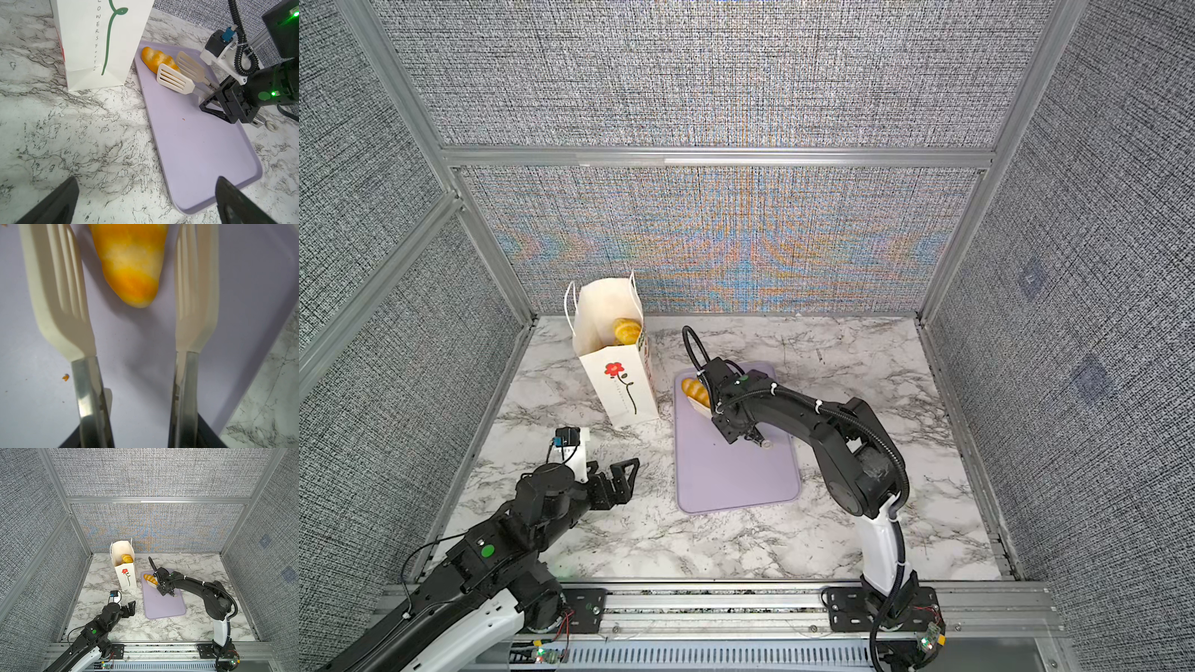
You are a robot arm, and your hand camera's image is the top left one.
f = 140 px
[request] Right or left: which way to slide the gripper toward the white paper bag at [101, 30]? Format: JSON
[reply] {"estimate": "left"}
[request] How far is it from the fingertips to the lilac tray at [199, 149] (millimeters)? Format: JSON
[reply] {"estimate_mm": 247}
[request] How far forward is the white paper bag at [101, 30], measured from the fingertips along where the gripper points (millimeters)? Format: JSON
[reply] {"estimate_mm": 146}
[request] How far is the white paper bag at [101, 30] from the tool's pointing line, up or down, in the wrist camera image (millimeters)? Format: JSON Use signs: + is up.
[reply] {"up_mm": 86}
